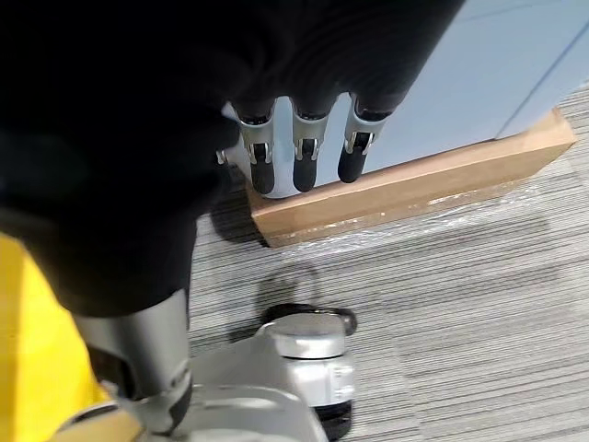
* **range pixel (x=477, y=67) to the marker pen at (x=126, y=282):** No marker pen in view.
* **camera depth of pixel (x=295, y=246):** 58.1 cm.
